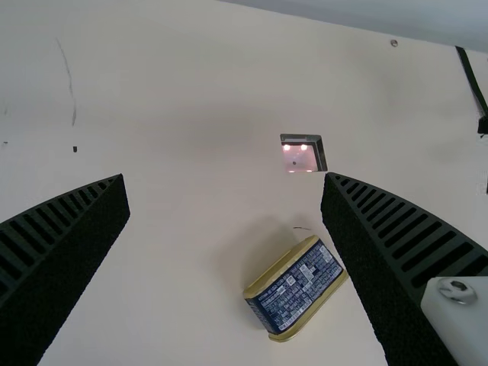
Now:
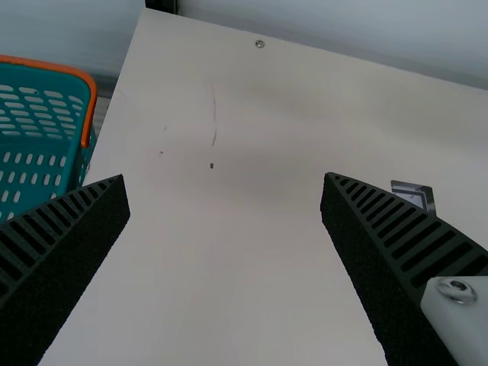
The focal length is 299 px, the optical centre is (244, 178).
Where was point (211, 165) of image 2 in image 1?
[74, 149]
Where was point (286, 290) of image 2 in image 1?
[179, 268]
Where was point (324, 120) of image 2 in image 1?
[205, 79]
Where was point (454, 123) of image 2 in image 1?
[342, 67]
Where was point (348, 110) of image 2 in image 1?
[231, 64]
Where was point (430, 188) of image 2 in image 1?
[320, 137]
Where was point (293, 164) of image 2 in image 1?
[174, 132]
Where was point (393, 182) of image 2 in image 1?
[283, 136]
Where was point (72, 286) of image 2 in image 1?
on the gripper
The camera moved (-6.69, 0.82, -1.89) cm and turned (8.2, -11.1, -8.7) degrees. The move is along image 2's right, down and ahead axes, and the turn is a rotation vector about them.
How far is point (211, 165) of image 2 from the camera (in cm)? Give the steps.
Same point in image 1: (74, 149)
Lens distortion: small
Without the rotation = (74, 149) rotated by (-8.2, 11.1, 8.7) degrees = (147, 174)
Parallax in x = 147 - 211 = -64 px
Pixels from centre = 147 - 244 = -97 px
Depth = (focal length * move right - pixels from centre * move ahead) / parallax = (299 * (-6.69) - (-97) * (-1.89)) / (-64) = (-2000.31 - 183.33) / (-64) = -2183.64 / (-64) = 34.1 cm
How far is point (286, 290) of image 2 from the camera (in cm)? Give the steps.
Same point in image 1: (179, 268)
Lens distortion: small
Without the rotation = (179, 268) rotated by (-8.2, 11.1, 8.7) degrees = (220, 307)
Parallax in x = 220 - 286 = -66 px
Pixels from centre = 220 - 244 = -24 px
Depth = (focal length * move right - pixels from centre * move ahead) / parallax = (299 * (-6.69) - (-24) * (-1.89)) / (-66) = (-2000.31 - 45.36) / (-66) = -2045.67 / (-66) = 31.0 cm
